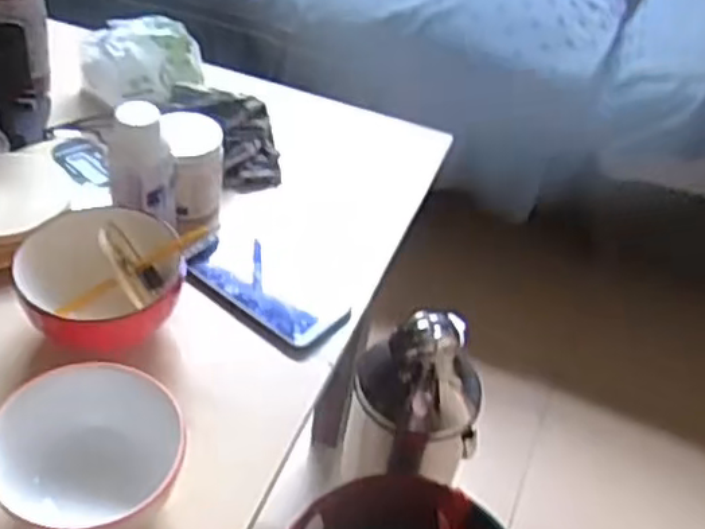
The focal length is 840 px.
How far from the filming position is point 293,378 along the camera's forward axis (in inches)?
27.55

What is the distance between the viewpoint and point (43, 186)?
2.601 feet

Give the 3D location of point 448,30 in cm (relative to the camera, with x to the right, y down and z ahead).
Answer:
(15.9, -39.5, 141.9)

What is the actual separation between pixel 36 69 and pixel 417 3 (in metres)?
0.73

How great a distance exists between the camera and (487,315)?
5.483 ft

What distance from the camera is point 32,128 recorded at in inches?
33.96

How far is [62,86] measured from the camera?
99.2 centimetres

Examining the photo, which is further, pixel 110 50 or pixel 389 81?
pixel 389 81

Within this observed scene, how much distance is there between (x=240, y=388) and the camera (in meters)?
0.70

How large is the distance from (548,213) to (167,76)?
0.83m

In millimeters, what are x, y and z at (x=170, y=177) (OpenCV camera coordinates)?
(-167, -80, 750)

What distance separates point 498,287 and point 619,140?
0.38 meters

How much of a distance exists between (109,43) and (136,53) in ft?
0.10

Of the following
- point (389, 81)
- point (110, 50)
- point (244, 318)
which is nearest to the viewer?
point (244, 318)

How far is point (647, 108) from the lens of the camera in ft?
4.46

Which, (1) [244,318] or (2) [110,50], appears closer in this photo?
(1) [244,318]

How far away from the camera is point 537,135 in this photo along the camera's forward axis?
144.0 cm

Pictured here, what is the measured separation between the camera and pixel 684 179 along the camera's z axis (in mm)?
1399

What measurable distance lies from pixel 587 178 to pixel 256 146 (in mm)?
770

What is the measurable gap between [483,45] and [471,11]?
0.194 ft

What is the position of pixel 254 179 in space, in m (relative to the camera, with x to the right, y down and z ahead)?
(-0.104, -0.089, 0.872)

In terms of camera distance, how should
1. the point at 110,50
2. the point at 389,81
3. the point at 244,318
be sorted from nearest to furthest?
the point at 244,318 → the point at 110,50 → the point at 389,81
